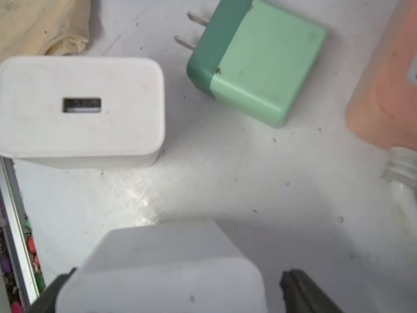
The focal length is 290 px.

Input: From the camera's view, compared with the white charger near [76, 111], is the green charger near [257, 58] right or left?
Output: Right.
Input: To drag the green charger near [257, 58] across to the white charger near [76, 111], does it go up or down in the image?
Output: Down.
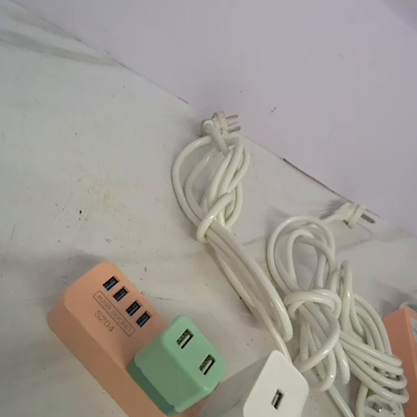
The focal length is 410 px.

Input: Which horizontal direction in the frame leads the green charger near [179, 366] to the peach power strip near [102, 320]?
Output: Left.
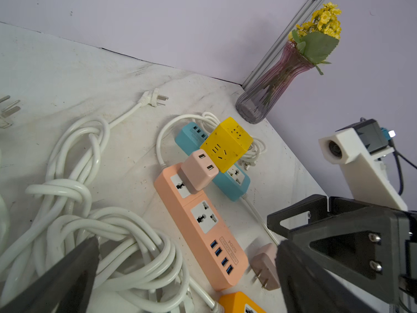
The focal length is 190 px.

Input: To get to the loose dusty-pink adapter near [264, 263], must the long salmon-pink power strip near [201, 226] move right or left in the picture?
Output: Right.
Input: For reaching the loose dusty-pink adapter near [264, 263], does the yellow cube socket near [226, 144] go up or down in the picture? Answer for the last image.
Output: Down.
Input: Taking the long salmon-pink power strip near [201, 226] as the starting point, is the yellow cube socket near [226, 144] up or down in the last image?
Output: Up.
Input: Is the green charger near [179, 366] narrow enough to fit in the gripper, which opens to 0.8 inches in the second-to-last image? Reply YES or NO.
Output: NO.
